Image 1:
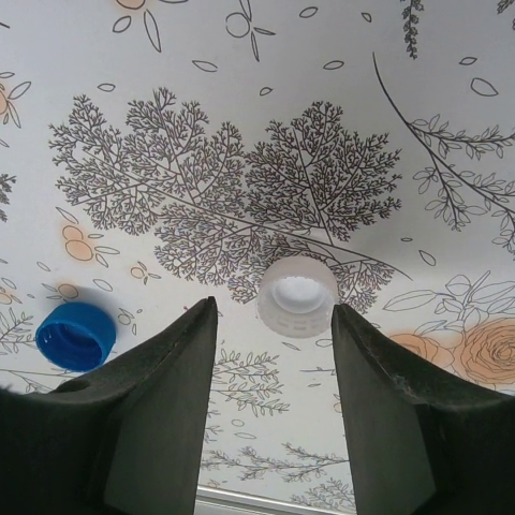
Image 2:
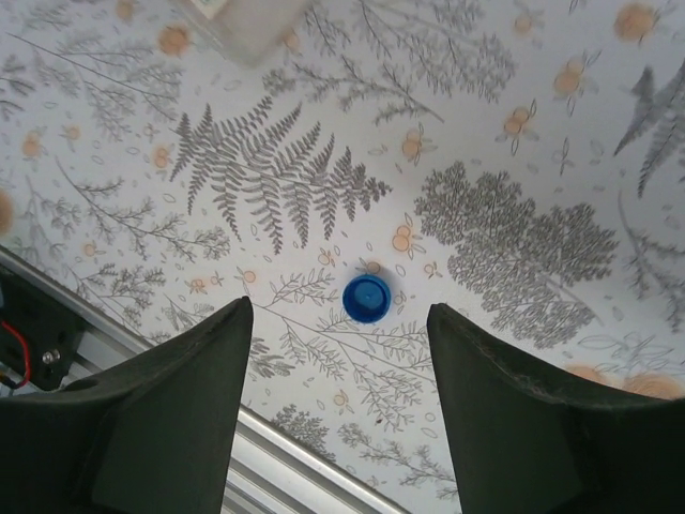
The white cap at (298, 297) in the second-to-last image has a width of 3 cm.
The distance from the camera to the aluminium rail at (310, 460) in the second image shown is 31 cm.
